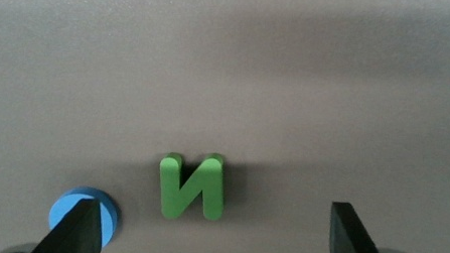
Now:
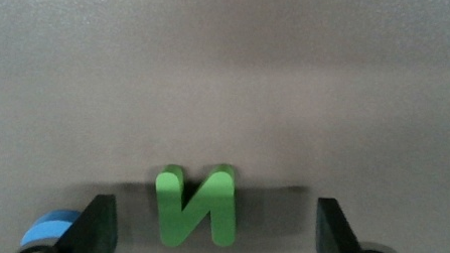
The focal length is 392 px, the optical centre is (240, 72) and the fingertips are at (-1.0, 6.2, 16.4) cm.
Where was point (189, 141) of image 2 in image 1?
[188, 133]
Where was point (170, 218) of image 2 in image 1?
[169, 195]
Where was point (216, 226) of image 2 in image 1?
[207, 204]
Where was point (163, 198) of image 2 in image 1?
[165, 177]
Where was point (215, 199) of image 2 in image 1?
[207, 181]
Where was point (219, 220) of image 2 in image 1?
[210, 199]
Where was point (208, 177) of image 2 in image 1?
[202, 163]
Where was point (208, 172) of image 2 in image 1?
[203, 158]
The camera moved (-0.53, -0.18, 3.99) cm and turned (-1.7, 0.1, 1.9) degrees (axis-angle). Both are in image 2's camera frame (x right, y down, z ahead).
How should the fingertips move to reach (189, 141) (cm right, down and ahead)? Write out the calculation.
Match in image 1: (188, 133)
Lens distortion: small
With the camera's turn undone = (188, 133) rotated by (1.7, -0.1, -1.9) degrees = (189, 123)
Parallax in y = 123 − 141 = -18 px
Pixels from centre = 123 − 72 = 51 px
Depth = (focal length × move down − pixels from centre × move ahead) / parallax = (392 × (-0.18) − 51 × 3.99) / (-18) = (-70.56 − 203.49) / (-18) = -274.05 / (-18) = 15.2 cm
Right of the camera = (x − centre x) × depth / focal length = (189 − 240) × 15.2 / 392 = -2.0 cm
Down from the camera = (y − centre y) × depth / focal length = (141 − 72) × 15.2 / 392 = 2.7 cm
Offset = (right, down, depth) − fingertips = (-2.0, 2.7, 15.2) − (-1.0, 6.2, 16.4) = (-1.0, -3.5, -1.2) cm
Between the fingers? no
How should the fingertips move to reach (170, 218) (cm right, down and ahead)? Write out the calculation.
Match in image 1: (169, 195)
Lens distortion: small
With the camera's turn undone = (169, 195) rotated by (1.7, -0.1, -1.9) degrees = (173, 185)
Parallax in y = 185 − 218 = -33 px
Pixels from centre = 185 − 72 = 113 px
Depth = (focal length × move down − pixels from centre × move ahead) / parallax = (392 × (-0.18) − 113 × 3.99) / (-33) = (-70.56 − 450.87) / (-33) = -521.43 / (-33) = 15.8 cm
Right of the camera = (x − centre x) × depth / focal length = (170 − 240) × 15.8 / 392 = -2.8 cm
Down from the camera = (y − centre y) × depth / focal length = (218 − 72) × 15.8 / 392 = 5.9 cm
Offset = (right, down, depth) − fingertips = (-2.8, 5.9, 15.8) − (-1.0, 6.2, 16.4) = (-1.8, -0.3, -0.6) cm
Between the fingers? yes
